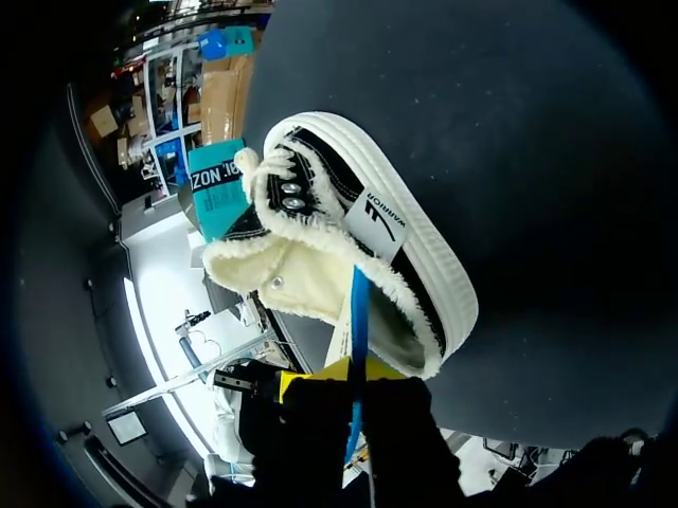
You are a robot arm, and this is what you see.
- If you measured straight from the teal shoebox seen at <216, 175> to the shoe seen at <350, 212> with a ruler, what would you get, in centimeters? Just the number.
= 42.7
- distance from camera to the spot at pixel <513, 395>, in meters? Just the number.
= 0.123
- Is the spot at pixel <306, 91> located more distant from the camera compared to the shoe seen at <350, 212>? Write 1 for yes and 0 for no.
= 1
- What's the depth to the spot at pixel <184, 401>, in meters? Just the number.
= 1.908
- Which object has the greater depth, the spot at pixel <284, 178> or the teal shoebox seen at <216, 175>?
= teal shoebox seen at <216, 175>
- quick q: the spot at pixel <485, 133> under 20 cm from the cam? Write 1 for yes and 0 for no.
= 1
